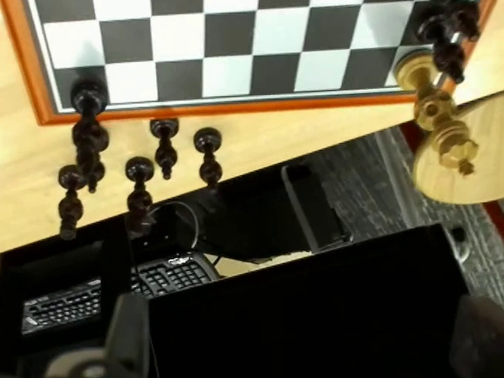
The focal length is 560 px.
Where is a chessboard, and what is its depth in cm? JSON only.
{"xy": [200, 45], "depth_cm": 43.5}
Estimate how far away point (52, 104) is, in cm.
47.3
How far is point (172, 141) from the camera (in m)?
0.544
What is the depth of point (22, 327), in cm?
114.8
